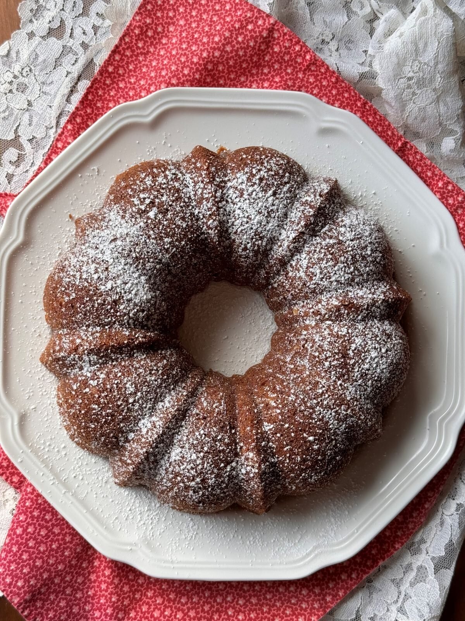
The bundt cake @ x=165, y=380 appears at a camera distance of 0.414 meters.
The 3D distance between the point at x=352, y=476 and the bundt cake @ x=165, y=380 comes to 0.161 meters.
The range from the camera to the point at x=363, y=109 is 0.459 meters.
